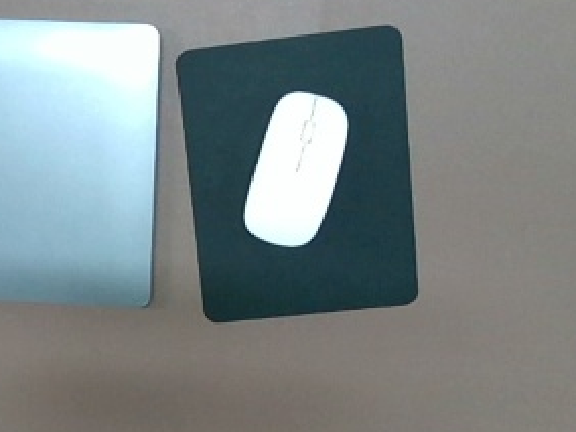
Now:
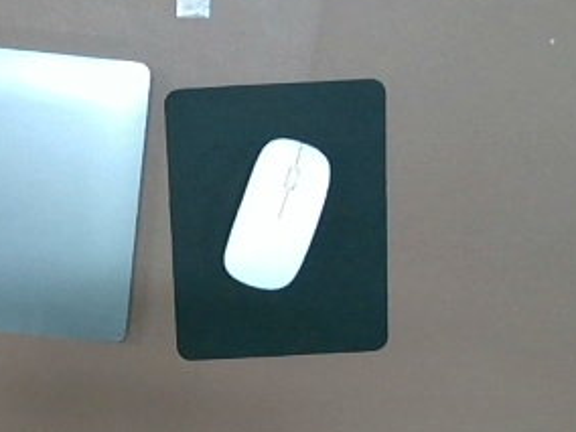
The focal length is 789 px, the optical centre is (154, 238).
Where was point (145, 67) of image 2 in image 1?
[154, 30]
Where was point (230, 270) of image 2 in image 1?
[251, 229]
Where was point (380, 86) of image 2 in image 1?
[395, 32]
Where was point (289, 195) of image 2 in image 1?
[306, 149]
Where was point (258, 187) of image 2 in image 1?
[274, 143]
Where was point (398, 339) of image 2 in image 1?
[429, 295]
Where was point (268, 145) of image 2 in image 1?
[283, 99]
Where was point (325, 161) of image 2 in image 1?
[342, 112]
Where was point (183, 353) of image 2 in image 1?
[210, 316]
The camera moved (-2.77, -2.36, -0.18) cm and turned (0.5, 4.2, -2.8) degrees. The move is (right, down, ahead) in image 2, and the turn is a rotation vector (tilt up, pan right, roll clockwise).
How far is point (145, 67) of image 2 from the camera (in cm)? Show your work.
Match in image 1: (154, 30)
Lens distortion: small
Without the rotation = (154, 30) rotated by (-0.5, -4.2, 2.8) degrees = (106, 36)
Shift in x = 106 - 145 = -39 px
Pixels from centre = 106 - 154 = -48 px
Depth = (focal length × move right - pixels from centre × move ahead) / shift = (789 × (-2.77) - (-48) × (-0.18)) / (-39) = (-2185.53 - 8.64) / (-39) = -2194.17 / (-39) = 56.3 cm
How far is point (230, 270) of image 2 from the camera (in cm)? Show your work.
Match in image 1: (251, 229)
Lens distortion: small
Without the rotation = (251, 229) rotated by (-0.5, -4.2, 2.8) degrees = (193, 239)
Shift in x = 193 - 230 = -37 px
Pixels from centre = 193 - 154 = 39 px
Depth = (focal length × move right - pixels from centre × move ahead) / shift = (789 × (-2.77) - 39 × (-0.18)) / (-37) = (-2185.53 - (-7.02)) / (-37) = -2178.51 / (-37) = 58.9 cm
